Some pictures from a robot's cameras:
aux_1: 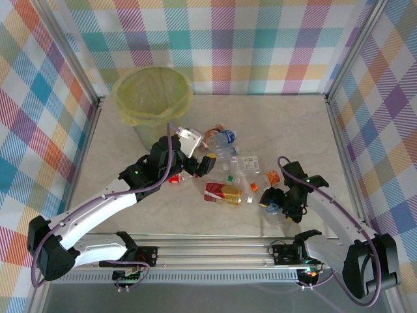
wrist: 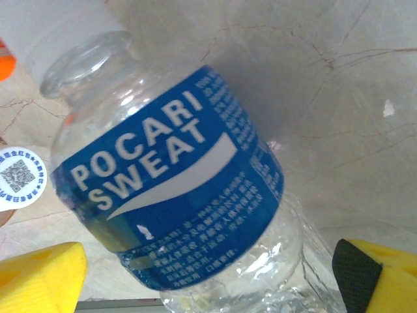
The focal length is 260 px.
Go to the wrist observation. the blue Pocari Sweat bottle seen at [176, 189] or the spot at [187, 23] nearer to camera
The blue Pocari Sweat bottle seen at [176, 189]
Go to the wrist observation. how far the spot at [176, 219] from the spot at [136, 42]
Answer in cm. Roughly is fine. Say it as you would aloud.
Eight centimetres
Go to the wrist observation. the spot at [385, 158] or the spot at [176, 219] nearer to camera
The spot at [176, 219]
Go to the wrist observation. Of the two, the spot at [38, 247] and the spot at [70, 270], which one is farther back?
The spot at [38, 247]
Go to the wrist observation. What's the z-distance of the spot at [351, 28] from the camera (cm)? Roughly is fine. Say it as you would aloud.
Eight centimetres
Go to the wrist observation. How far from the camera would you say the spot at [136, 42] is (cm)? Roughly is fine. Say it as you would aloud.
Ten centimetres
